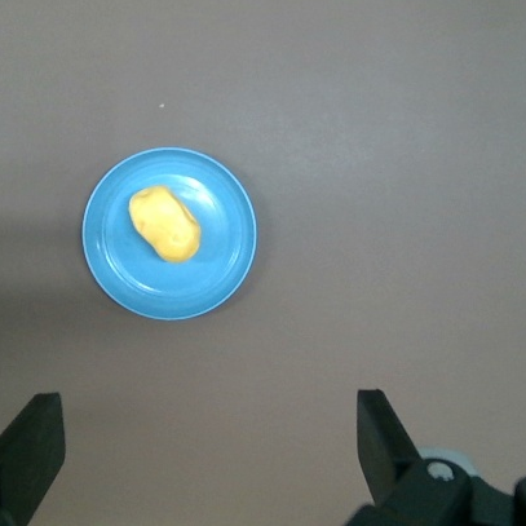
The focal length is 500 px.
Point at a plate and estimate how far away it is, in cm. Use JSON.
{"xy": [155, 287], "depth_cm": 58.3}
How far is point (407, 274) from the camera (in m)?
0.605
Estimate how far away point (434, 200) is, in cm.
59.9
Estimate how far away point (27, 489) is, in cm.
12.3
